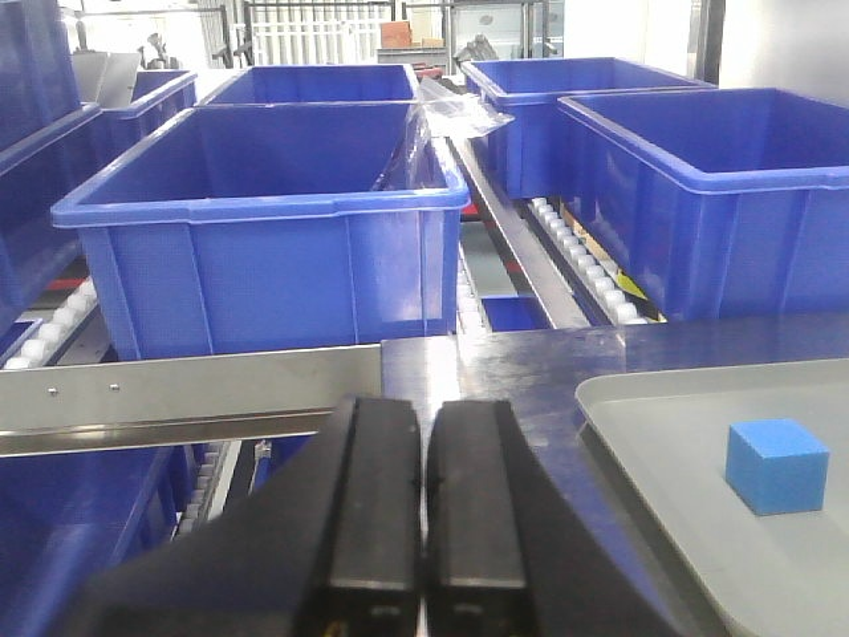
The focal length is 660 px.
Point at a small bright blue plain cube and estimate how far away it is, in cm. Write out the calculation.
Location: (776, 463)
Edge pixels: (777, 420), (777, 512)
Apparent size = 512 - 420 = 92 px
Physical size ≈ 4.8 cm
Depth = focal length * physical size / apparent size = 660 * 4.8 / 92 = 34.4 cm
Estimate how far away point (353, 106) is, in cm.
96.7
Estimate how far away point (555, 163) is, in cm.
104.4
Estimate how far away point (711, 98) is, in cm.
98.7
